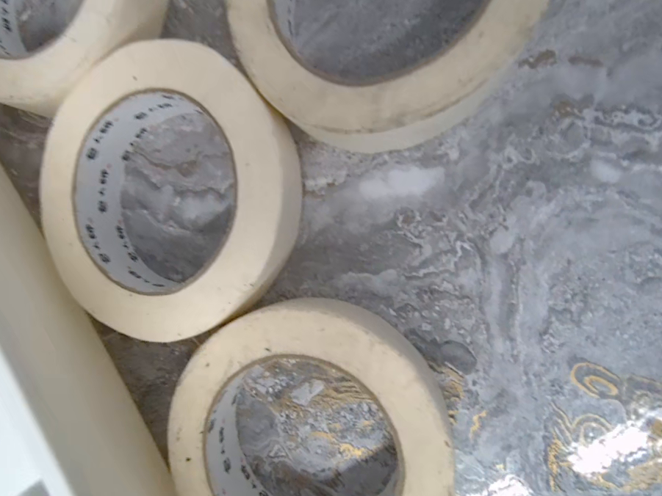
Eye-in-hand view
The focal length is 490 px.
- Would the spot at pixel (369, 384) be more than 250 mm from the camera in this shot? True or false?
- False
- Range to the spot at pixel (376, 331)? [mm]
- Roughly 192 mm
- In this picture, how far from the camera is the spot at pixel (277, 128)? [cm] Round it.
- Roughly 20 cm
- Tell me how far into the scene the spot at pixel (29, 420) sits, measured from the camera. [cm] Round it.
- Roughly 15 cm
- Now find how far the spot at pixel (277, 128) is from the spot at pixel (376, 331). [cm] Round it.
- Roughly 8 cm
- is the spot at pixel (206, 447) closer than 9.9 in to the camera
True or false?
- True
